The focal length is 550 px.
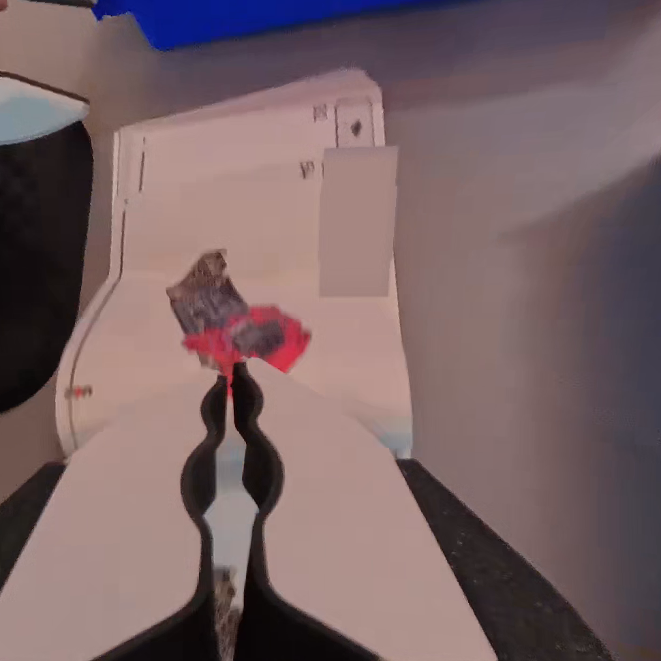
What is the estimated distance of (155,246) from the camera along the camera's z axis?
0.859ft

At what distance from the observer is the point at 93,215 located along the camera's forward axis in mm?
279

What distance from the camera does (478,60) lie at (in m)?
0.29

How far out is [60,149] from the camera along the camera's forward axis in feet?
0.92

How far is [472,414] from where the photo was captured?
0.21 metres

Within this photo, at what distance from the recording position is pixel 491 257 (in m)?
0.24

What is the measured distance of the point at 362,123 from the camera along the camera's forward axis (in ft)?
0.92

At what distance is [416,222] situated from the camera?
254 mm

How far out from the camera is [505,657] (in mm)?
64
